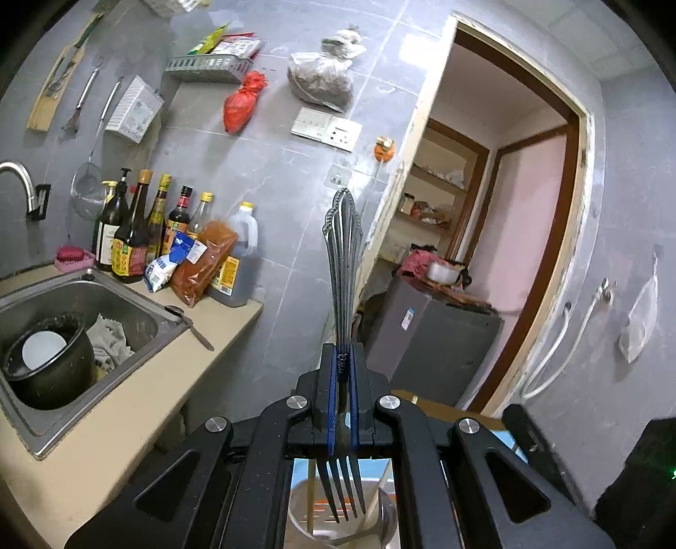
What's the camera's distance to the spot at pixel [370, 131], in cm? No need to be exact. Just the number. 60
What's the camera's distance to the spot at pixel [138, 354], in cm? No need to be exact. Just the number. 31
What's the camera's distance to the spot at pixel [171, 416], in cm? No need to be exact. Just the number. 25
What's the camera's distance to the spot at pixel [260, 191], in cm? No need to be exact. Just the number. 63
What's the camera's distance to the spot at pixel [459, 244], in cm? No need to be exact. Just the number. 188
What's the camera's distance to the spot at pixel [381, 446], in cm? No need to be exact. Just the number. 7
